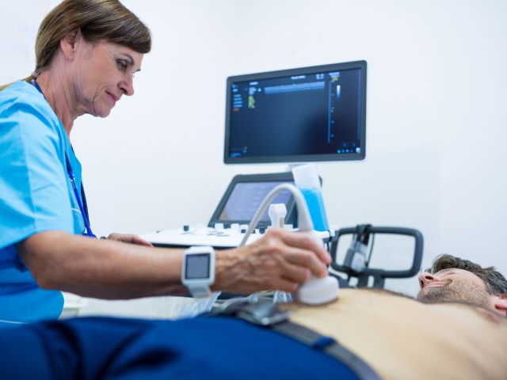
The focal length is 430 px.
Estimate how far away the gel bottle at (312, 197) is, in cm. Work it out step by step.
Opposite edges: (302, 164), (320, 231)
True size ≈ 23.5 cm
Size in pixels = √((320 - 302)² + (231 - 164)²) = 69 px
Depth = focal length × true size / size in pixels = 430 × 23.5 / 69 = 146.4 cm
